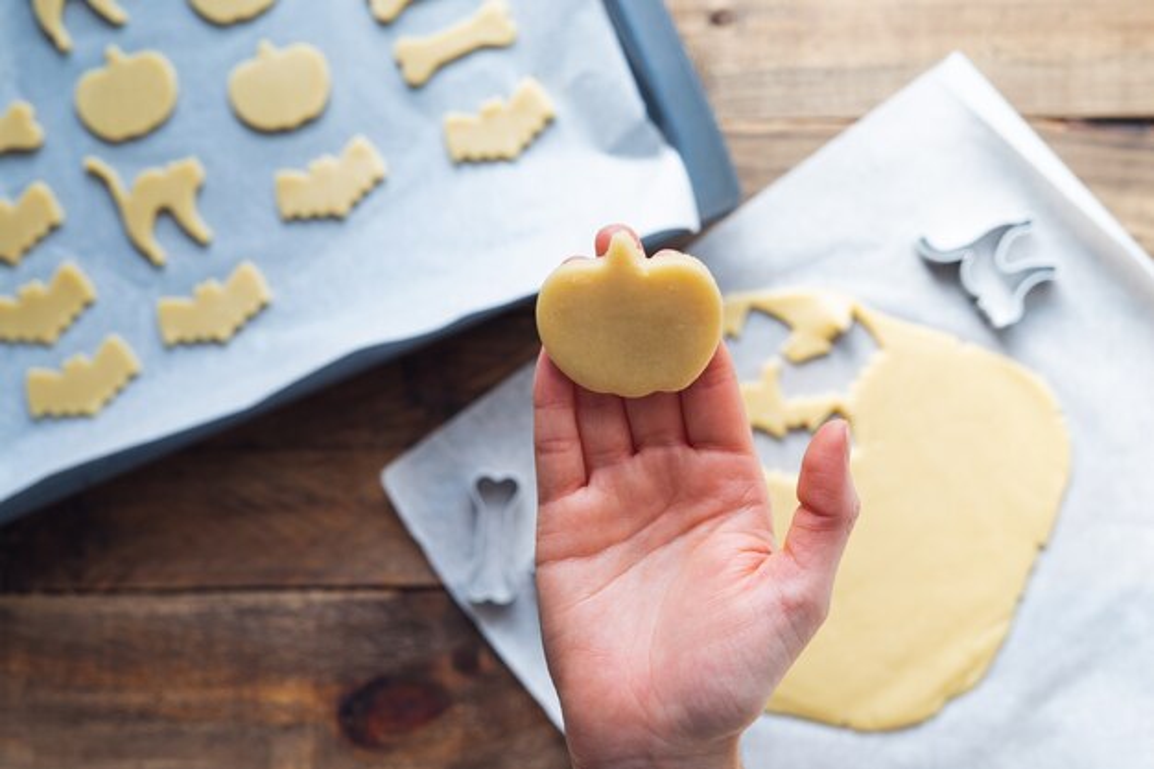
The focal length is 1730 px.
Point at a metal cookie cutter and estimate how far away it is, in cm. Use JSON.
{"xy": [994, 272], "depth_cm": 87.3}
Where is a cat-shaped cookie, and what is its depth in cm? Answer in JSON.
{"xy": [157, 201], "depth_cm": 87.4}
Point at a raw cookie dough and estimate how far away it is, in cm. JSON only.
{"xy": [926, 522], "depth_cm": 86.9}
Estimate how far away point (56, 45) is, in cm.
88.2
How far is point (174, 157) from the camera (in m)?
0.880
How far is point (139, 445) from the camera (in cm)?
85.7
